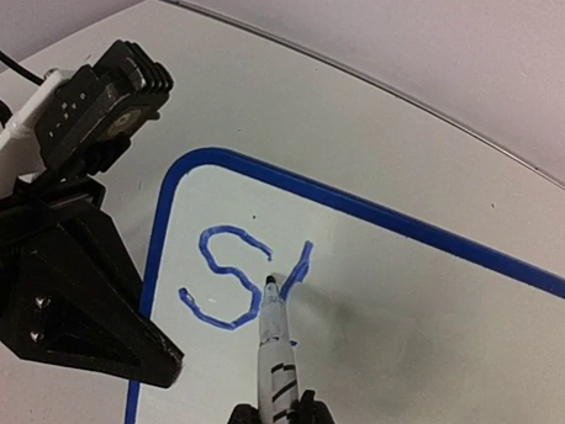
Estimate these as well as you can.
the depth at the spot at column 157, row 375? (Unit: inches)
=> 6 in
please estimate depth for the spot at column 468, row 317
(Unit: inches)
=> 5 in
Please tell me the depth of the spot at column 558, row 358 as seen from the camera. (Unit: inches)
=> 5 in
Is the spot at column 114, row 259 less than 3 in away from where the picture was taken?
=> no
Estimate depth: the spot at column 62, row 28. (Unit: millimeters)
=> 586 mm
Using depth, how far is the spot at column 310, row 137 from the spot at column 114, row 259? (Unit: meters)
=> 0.32 m
